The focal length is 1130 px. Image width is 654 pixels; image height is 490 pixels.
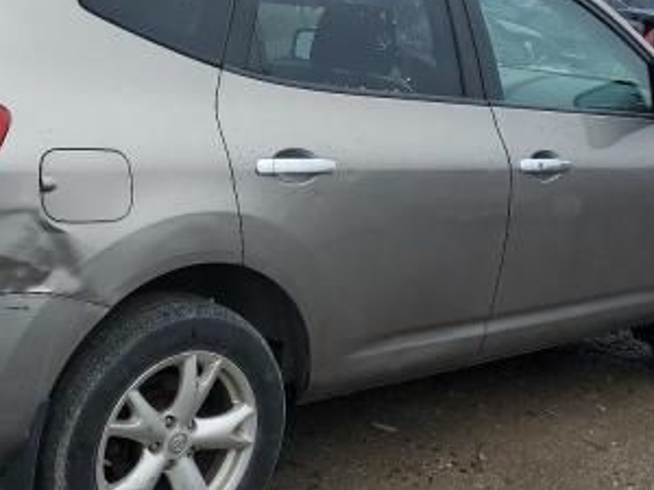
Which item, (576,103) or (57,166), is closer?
(57,166)

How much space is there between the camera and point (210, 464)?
10.1ft

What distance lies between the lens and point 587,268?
3968 millimetres

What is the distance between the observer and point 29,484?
2.64 metres

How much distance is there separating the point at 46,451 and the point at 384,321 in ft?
3.68

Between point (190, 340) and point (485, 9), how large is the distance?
1576 millimetres

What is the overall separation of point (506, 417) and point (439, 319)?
3.16ft

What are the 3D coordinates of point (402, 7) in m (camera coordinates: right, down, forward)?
(0.23, -0.73, 3.50)

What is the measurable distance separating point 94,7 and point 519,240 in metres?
1.60

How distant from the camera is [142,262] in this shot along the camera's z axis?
2.67 meters

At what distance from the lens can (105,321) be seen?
8.90 feet

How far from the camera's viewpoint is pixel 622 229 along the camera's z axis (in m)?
4.04

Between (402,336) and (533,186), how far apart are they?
66 cm

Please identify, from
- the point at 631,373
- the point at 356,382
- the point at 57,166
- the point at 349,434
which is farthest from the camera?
the point at 631,373

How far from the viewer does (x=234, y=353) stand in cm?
294

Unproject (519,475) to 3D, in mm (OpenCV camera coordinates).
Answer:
(636, 766, 3860)

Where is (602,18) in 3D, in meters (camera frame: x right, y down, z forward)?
(0.98, -0.81, 4.15)

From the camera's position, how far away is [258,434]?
10.1 ft

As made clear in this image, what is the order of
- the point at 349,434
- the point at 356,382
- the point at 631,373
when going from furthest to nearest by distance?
the point at 631,373 > the point at 349,434 > the point at 356,382

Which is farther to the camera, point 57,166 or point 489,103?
point 489,103

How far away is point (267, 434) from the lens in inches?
122

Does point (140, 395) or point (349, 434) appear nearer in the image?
point (140, 395)

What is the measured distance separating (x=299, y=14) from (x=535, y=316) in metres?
1.36
